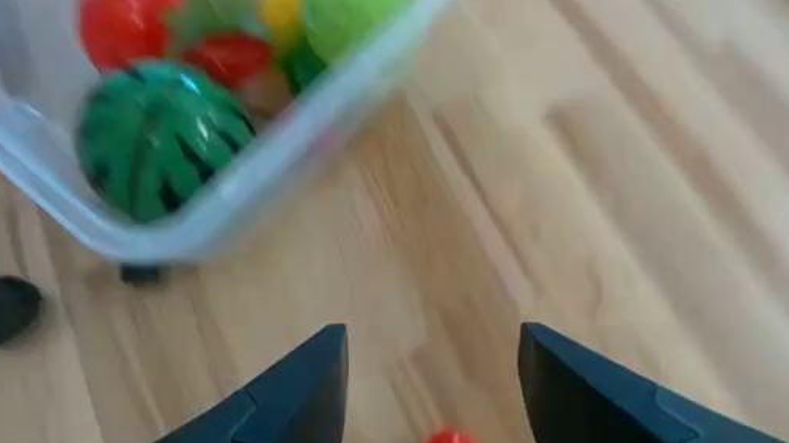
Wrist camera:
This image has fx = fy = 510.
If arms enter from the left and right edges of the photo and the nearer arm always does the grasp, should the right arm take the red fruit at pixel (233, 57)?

no

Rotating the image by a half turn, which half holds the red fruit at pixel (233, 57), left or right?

right

